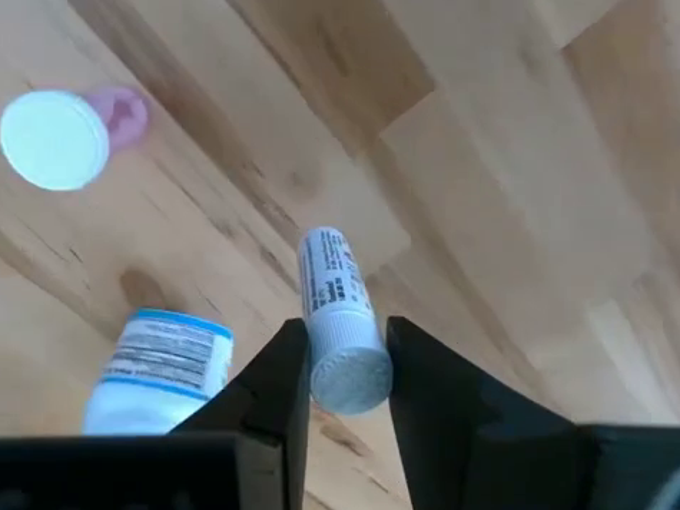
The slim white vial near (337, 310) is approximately 1.6 centimeters in width.
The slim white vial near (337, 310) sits 10.4 centimeters from the camera.
